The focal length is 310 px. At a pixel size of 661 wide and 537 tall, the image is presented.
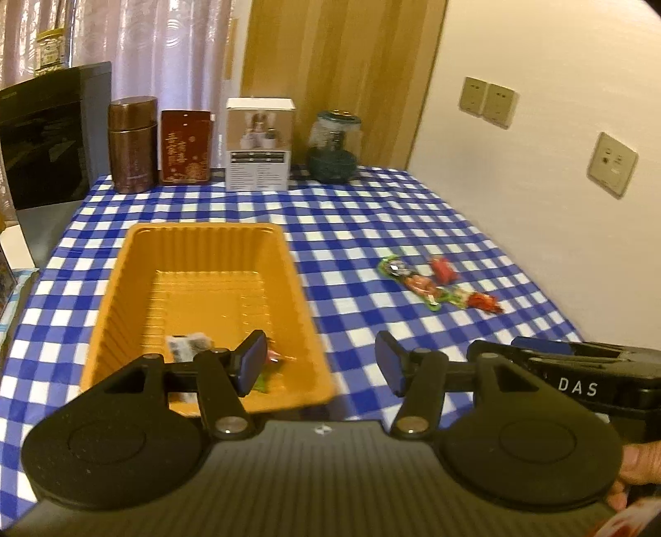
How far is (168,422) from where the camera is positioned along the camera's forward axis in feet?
0.18

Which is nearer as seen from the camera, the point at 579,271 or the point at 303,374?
the point at 303,374

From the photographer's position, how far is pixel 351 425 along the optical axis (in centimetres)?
6.0

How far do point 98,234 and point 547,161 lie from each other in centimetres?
84.8

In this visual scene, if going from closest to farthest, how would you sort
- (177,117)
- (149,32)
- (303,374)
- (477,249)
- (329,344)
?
(303,374) → (329,344) → (177,117) → (477,249) → (149,32)

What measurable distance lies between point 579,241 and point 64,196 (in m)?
1.26

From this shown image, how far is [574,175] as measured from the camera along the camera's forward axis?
41.0cm

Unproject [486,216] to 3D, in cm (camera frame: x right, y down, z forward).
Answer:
(38.7, -10.5, 64.5)

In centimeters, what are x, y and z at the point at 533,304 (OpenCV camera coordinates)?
(39.2, 7.9, 46.6)

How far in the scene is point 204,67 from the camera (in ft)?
3.92

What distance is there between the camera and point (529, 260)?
0.54 metres

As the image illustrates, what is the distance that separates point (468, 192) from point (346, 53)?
0.46m

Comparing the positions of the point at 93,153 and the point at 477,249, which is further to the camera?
the point at 93,153

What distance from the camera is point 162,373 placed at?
8.0 centimetres

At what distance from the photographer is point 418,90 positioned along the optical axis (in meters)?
0.75

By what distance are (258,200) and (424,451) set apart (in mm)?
601

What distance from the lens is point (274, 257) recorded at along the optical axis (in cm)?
39.8

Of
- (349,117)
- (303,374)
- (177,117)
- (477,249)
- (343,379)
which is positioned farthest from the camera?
(349,117)

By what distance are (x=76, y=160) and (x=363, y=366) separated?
0.96m

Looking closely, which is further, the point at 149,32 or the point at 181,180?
the point at 149,32

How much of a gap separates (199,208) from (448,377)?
1.834ft

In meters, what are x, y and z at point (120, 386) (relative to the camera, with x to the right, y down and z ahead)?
(-0.059, 0.036, 0.071)

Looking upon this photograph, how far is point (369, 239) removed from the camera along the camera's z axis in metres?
0.55
